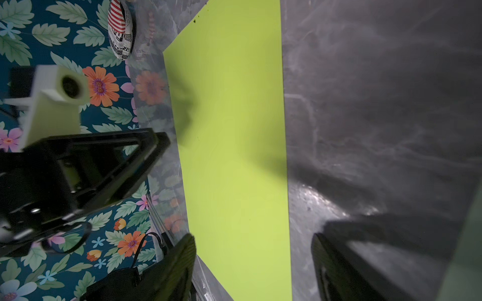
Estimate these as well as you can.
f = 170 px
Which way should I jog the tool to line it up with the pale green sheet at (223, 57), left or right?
Left
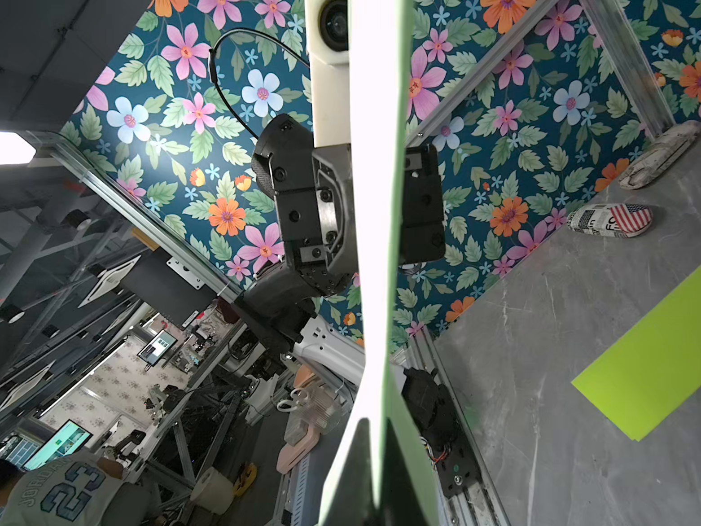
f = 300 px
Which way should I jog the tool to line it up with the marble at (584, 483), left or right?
Right
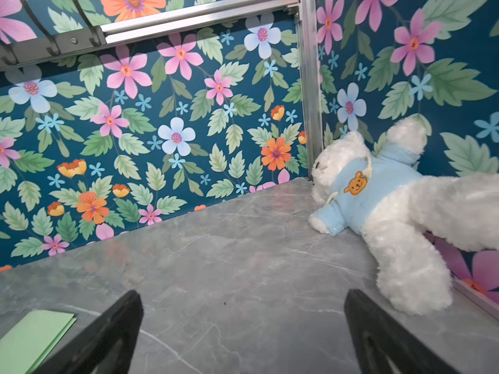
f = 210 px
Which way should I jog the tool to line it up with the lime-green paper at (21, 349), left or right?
Left
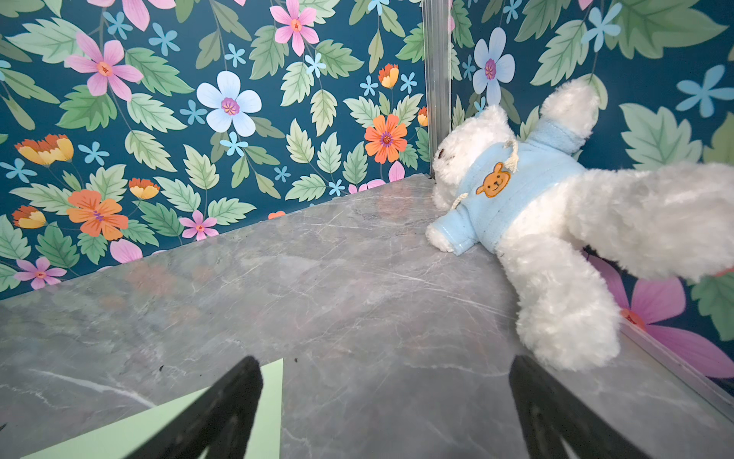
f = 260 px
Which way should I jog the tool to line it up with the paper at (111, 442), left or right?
Left
